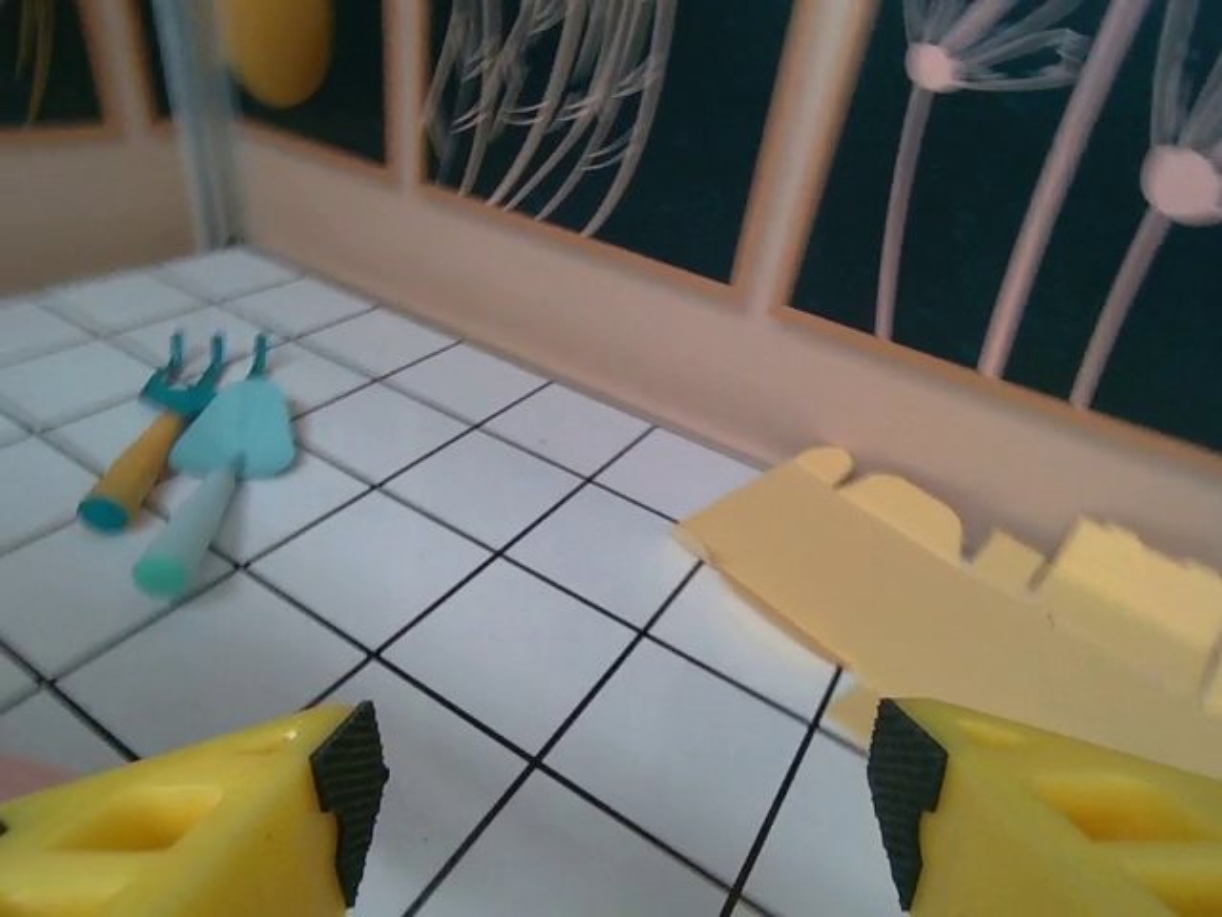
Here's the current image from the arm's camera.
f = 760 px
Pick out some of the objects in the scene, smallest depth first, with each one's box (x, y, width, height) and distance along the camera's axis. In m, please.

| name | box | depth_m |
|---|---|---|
| toy garden fork | [78, 332, 145, 199] | 0.409 |
| beige cardboard cutout | [676, 449, 546, 329] | 0.455 |
| teal toy trowel | [134, 336, 162, 262] | 0.491 |

